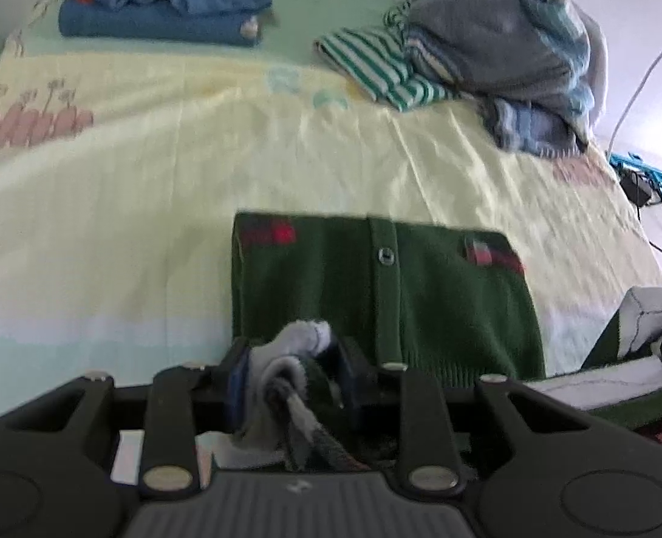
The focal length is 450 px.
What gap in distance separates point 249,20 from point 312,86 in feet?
0.361

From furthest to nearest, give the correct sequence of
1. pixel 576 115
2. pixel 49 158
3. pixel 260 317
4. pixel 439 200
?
pixel 576 115 > pixel 439 200 > pixel 49 158 > pixel 260 317

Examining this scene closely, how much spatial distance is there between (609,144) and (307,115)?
0.862 metres

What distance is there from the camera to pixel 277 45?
480 mm

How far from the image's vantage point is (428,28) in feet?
1.519

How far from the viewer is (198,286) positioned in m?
0.295

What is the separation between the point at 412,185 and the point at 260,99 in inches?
6.61

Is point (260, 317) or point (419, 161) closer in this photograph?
point (260, 317)

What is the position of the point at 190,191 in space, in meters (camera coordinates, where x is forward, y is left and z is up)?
(0.335, 0.108, 0.059)

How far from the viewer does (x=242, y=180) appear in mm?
356

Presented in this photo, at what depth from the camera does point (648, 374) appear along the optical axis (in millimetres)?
158

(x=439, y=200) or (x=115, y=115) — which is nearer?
(x=115, y=115)

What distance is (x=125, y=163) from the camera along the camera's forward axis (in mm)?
330

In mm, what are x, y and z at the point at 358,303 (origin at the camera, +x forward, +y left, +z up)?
(276, -17, -21)

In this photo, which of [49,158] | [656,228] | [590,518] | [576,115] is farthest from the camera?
[656,228]

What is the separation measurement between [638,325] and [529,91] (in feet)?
1.261

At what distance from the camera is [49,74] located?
357mm

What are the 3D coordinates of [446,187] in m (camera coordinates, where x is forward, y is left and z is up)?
(0.420, -0.111, 0.076)

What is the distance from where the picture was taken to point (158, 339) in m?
0.267

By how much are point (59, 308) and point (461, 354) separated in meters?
0.262

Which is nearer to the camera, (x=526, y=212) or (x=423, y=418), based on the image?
(x=423, y=418)

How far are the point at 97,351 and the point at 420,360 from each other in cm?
20.0

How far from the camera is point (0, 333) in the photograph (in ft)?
0.757
